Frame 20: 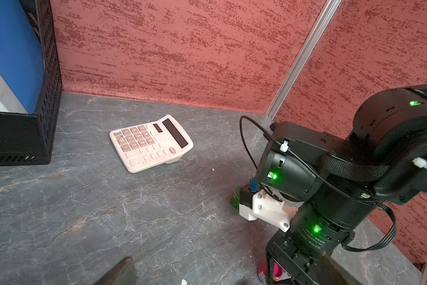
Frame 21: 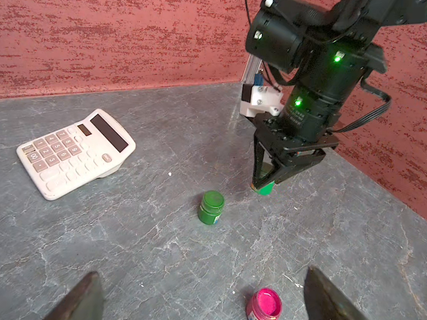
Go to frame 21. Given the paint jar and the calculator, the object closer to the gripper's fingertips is the paint jar.
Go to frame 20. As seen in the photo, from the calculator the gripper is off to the right.
